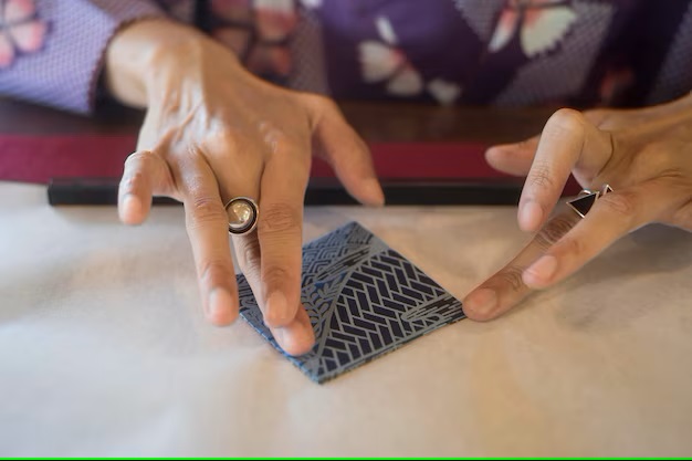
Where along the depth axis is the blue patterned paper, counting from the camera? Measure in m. 0.421m
